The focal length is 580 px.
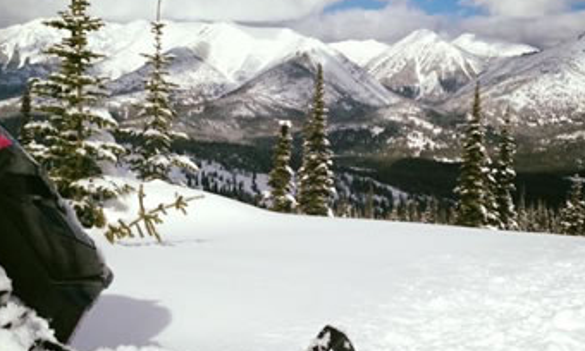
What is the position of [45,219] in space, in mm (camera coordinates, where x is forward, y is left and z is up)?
(2618, 1128, -203)

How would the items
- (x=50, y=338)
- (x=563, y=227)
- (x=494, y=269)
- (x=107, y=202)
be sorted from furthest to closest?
(x=563, y=227), (x=107, y=202), (x=494, y=269), (x=50, y=338)

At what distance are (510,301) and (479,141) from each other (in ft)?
111

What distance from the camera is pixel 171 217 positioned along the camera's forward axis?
15.8m

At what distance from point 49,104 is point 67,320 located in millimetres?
16330

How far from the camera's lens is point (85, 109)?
57.8ft

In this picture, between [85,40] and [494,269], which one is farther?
[85,40]

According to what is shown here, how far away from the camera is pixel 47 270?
264 cm

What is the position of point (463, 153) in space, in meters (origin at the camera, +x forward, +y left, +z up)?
(39.29, -11.58, 1.40)

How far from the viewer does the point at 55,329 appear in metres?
2.73

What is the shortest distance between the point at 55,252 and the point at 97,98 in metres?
16.0

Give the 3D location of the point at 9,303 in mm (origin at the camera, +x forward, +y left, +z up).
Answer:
(2355, 1173, -533)

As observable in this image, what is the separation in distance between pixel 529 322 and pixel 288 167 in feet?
112

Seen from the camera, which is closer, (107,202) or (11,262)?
(11,262)

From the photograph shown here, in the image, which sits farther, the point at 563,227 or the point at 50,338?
the point at 563,227

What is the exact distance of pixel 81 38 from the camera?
17806mm

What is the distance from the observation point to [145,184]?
18494 millimetres

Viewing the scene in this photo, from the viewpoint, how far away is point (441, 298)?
21.3 ft

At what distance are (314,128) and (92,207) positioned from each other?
81.8 feet

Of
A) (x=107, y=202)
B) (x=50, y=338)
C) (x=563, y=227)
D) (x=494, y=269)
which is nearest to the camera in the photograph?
(x=50, y=338)

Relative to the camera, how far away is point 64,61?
703 inches

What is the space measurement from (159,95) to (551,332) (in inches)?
989

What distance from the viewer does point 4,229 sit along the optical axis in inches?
99.2
